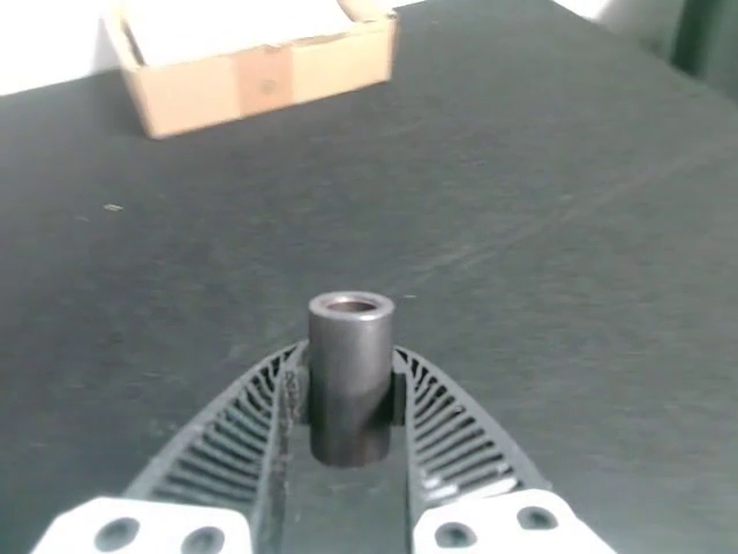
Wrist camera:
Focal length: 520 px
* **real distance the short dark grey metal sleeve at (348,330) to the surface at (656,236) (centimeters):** 26.6
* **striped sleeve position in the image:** Not in this picture
